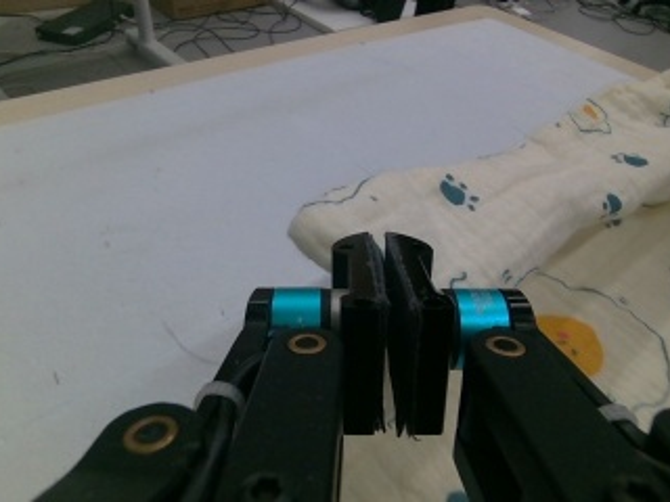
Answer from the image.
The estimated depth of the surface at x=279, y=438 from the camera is 53 millimetres.
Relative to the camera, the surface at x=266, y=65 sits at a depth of 378 millimetres.
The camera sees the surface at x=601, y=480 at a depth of 48 millimetres.
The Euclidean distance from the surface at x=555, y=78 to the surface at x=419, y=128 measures 193 millimetres.
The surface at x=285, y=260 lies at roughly 221 millimetres from the camera.
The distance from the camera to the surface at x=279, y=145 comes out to 293 millimetres.
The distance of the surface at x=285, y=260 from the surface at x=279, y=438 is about 170 millimetres.
